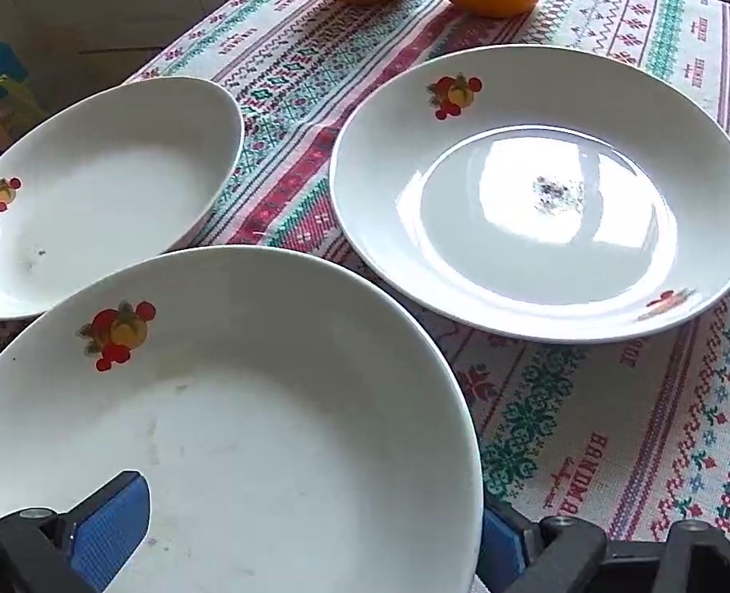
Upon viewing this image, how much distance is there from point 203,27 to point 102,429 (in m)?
0.377

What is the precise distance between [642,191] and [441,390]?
0.176m

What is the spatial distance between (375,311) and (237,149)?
145 millimetres

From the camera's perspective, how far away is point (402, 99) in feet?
0.917

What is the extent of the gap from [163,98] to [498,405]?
0.252 meters

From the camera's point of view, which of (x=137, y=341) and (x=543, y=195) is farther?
(x=543, y=195)

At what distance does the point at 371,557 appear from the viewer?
135 mm

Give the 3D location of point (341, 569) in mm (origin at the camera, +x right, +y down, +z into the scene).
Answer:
(-5, 67, 137)

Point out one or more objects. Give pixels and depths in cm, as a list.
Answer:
- patterned tablecloth [601,424]: 19.2 cm

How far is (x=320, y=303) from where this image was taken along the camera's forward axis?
0.164 m

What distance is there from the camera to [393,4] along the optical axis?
41.0 centimetres

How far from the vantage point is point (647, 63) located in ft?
1.070

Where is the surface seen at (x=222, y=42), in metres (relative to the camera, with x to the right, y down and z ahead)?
(-0.101, -0.191, 0.409)

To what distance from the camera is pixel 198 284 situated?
0.177 meters

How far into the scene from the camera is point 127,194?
1.020 ft

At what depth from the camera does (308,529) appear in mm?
146

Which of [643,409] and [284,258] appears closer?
[284,258]

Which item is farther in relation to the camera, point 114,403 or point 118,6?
point 118,6
